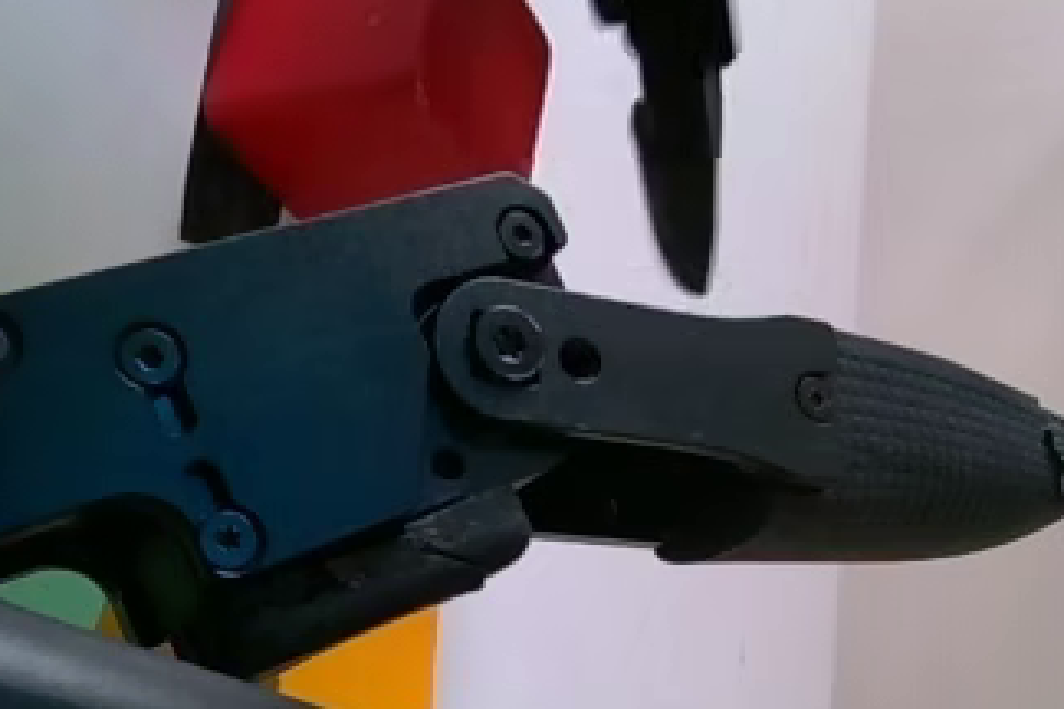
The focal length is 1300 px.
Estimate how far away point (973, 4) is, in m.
0.858
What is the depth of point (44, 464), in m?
0.075
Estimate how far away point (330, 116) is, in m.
0.233
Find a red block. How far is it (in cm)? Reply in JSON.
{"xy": [382, 57], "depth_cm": 22.5}
